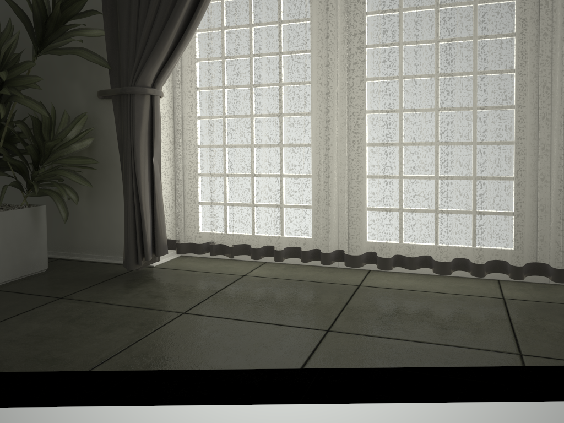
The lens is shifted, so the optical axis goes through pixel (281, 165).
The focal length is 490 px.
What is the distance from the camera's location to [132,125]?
2.32 m

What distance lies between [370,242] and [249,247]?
612mm

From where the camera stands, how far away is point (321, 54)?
2.30 m

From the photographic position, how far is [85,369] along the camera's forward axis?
144cm

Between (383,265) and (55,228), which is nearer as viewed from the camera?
(383,265)

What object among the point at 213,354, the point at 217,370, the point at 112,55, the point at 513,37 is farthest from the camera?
the point at 112,55

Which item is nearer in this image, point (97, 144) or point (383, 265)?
point (383, 265)

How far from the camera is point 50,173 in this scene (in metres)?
2.57

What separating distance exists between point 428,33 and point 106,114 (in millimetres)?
1790

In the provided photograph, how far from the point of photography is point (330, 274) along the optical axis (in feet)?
8.14

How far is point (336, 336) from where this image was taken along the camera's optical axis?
1669 mm

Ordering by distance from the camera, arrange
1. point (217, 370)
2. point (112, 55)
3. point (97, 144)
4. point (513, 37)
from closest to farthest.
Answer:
point (217, 370), point (513, 37), point (112, 55), point (97, 144)

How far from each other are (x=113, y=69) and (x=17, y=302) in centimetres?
120

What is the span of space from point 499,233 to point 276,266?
114 cm

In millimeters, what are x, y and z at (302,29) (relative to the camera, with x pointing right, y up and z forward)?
(99, 655, 2340)

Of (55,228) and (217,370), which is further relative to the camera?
(55,228)

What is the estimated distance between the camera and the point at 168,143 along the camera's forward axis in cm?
263

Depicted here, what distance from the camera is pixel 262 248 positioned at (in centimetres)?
243

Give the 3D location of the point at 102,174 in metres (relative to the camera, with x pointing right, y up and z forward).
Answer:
(-1.04, -0.05, 2.80)

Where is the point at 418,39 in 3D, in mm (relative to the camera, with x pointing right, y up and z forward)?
(593, 546, 2114)

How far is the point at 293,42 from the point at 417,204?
962 mm

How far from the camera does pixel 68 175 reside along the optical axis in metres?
2.56

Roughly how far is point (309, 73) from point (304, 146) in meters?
0.34
